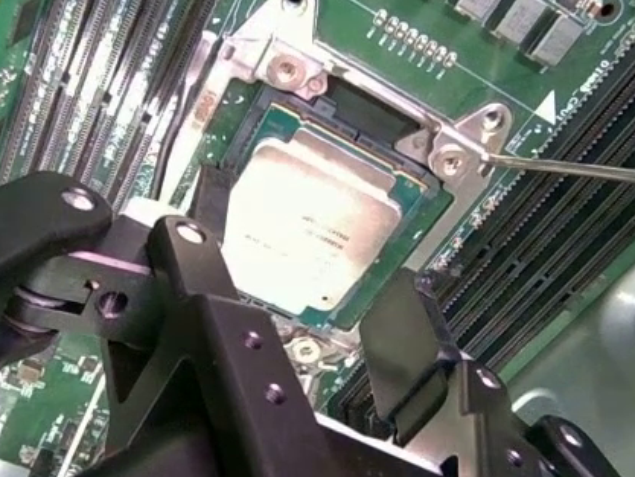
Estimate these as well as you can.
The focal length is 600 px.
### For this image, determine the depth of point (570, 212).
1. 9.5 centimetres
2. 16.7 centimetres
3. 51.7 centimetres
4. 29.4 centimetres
2.

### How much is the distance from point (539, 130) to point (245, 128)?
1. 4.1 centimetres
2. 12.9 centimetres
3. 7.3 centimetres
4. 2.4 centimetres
3.

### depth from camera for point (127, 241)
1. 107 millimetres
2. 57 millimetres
1.

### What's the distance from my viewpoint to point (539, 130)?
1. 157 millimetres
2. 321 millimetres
1.

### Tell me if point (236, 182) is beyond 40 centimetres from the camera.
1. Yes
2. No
2.

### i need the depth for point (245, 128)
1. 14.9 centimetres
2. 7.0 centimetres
1.

